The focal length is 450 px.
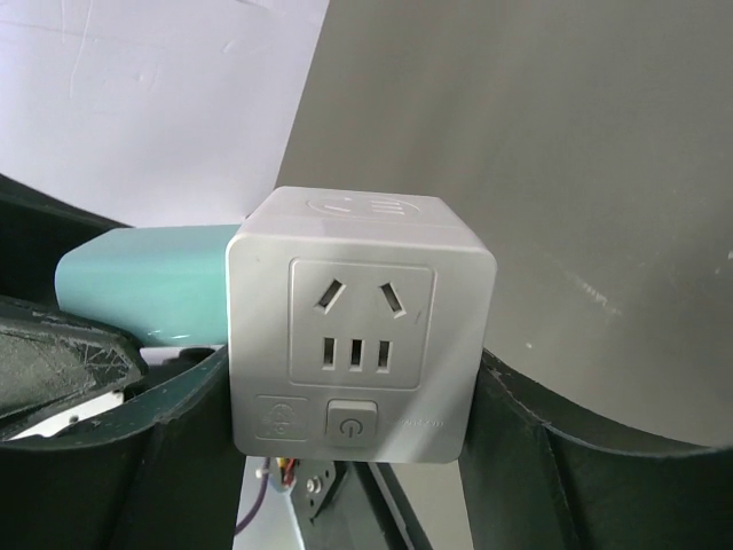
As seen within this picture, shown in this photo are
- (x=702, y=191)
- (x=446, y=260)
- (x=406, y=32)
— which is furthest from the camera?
(x=406, y=32)

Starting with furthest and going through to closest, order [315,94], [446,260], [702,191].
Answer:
[315,94]
[702,191]
[446,260]

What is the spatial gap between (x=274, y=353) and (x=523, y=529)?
61 mm

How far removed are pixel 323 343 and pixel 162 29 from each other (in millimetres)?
519

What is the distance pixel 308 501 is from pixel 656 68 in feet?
1.29

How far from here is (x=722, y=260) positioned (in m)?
0.16

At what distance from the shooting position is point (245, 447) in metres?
0.11

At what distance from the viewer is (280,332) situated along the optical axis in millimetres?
101

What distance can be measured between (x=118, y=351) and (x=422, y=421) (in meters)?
0.08

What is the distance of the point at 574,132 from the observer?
21.2 cm

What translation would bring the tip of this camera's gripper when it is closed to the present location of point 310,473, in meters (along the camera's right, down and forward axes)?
(-0.045, 0.152, 0.247)

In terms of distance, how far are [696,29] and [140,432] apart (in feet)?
0.74

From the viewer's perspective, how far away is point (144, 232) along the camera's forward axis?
13.0 centimetres

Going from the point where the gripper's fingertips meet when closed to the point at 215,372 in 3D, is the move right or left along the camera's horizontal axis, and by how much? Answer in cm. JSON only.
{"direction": "left", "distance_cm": 3.1}

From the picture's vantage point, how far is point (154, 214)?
1.967 feet

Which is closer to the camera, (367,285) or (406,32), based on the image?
(367,285)

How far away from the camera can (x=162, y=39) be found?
0.49 metres

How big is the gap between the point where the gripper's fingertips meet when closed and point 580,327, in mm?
113

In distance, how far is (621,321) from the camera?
0.19m

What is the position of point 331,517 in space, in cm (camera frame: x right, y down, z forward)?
(-2.9, 19.8, 37.0)

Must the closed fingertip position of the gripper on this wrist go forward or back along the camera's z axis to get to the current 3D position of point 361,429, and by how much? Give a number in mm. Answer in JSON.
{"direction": "back", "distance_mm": 41}

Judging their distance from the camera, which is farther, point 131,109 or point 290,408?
point 131,109

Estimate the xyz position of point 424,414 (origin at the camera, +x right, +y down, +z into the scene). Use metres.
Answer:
(0.014, 0.033, 0.108)

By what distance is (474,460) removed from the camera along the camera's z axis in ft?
0.37

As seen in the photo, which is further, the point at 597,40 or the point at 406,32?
the point at 406,32

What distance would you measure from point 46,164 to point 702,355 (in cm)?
62.7

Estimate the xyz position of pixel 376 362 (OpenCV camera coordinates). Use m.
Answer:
(0.002, 0.019, 0.103)
